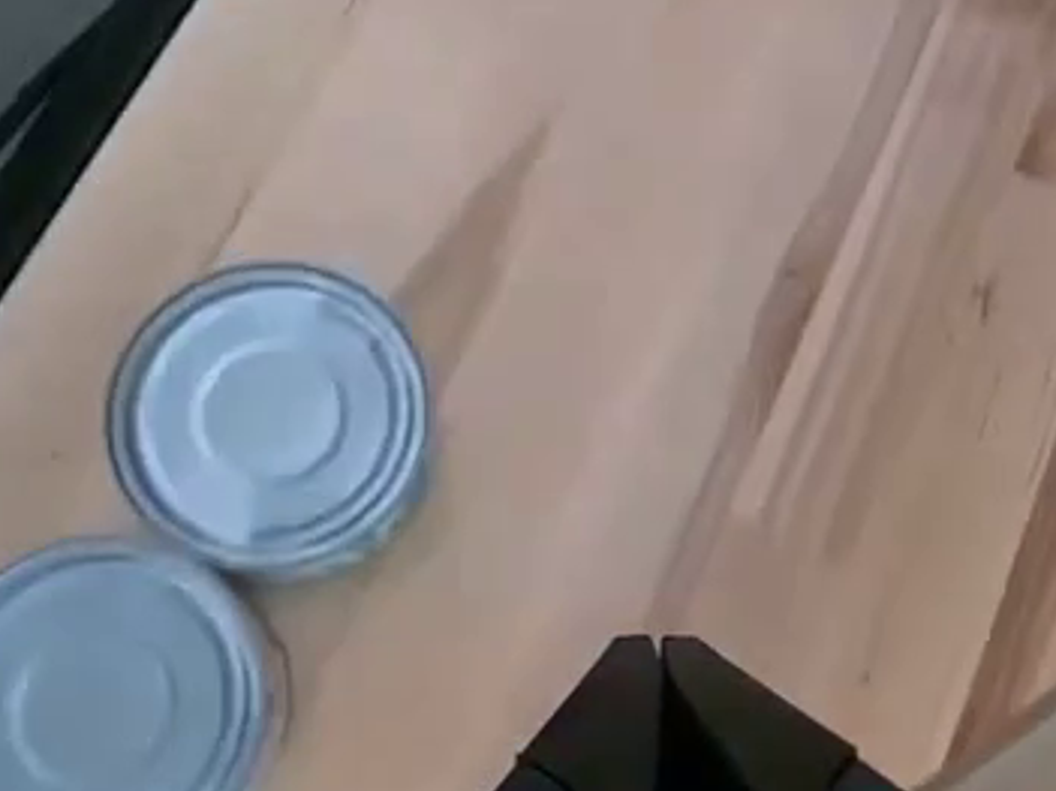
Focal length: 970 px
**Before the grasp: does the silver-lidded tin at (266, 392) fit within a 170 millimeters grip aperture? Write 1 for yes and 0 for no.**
1

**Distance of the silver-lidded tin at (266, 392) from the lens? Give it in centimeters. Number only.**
26.3

